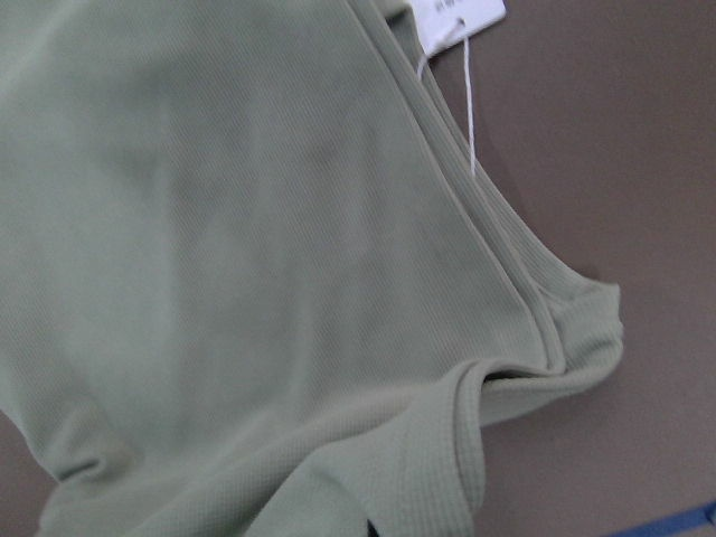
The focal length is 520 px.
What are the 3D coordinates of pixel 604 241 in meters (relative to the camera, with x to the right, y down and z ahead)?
(0.115, -0.012, 0.243)

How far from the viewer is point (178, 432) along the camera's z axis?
30.9 cm

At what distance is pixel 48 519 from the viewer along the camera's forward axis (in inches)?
13.10

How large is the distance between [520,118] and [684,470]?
18.4 centimetres

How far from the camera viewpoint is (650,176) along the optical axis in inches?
9.27

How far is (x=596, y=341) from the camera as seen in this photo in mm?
245

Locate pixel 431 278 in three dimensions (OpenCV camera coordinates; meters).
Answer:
(0.036, 0.006, 0.262)

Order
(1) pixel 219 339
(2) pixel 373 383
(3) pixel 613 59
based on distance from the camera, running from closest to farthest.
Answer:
(3) pixel 613 59
(2) pixel 373 383
(1) pixel 219 339

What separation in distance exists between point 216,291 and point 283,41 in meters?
0.14

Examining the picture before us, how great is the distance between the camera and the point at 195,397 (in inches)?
12.03

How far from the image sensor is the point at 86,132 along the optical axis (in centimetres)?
30.7

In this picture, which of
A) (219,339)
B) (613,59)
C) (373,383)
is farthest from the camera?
(219,339)

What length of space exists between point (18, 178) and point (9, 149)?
1.9cm

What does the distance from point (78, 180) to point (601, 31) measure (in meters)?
0.30

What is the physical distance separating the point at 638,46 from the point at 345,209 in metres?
0.15

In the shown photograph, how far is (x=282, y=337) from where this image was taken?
289 millimetres

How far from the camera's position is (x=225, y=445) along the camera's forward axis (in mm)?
296

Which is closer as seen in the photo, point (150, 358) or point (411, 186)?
point (411, 186)

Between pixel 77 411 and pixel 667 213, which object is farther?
pixel 77 411

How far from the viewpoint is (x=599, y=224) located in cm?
24.3

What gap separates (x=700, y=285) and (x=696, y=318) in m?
0.01

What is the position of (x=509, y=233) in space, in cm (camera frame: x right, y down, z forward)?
(7.3, -1.6, 25.2)

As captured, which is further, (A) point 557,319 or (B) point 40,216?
(B) point 40,216
